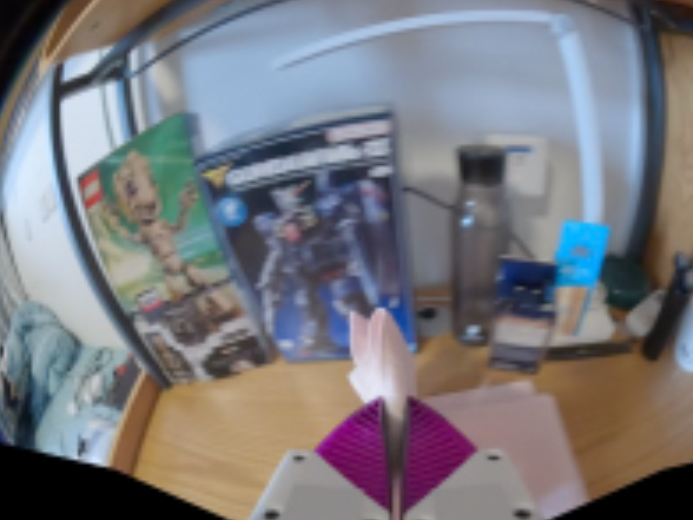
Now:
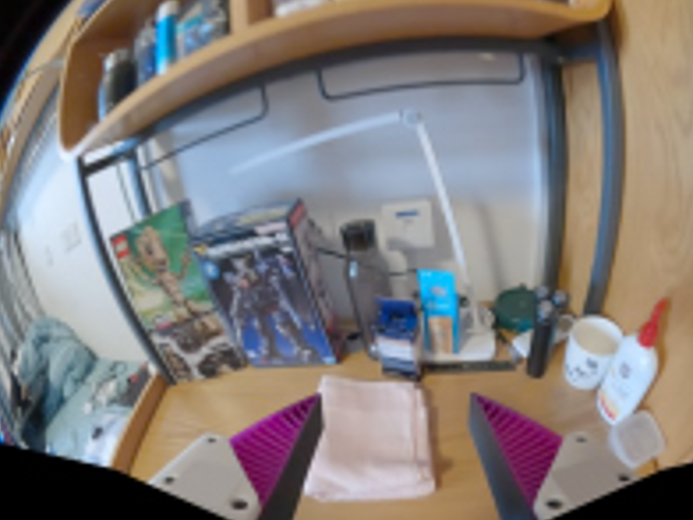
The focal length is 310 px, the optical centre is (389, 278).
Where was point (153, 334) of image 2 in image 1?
[137, 319]
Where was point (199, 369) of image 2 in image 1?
[205, 368]
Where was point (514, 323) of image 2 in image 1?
[616, 296]
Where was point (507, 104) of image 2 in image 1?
[611, 51]
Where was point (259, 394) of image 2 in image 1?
[302, 404]
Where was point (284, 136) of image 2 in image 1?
[348, 36]
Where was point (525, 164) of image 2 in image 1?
[625, 118]
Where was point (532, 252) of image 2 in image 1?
[622, 217]
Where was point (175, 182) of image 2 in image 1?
[176, 104]
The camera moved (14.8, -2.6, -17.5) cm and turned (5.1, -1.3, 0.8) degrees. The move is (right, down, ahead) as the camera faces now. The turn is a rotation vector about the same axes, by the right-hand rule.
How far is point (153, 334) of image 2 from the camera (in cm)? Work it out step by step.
In image 1: (137, 319)
Lens distortion: too large to triangulate
Depth by eye ≈ 50.6 cm
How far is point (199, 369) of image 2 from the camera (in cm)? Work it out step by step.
In image 1: (205, 368)
Lens distortion: too large to triangulate
Depth by eye ≈ 56.2 cm
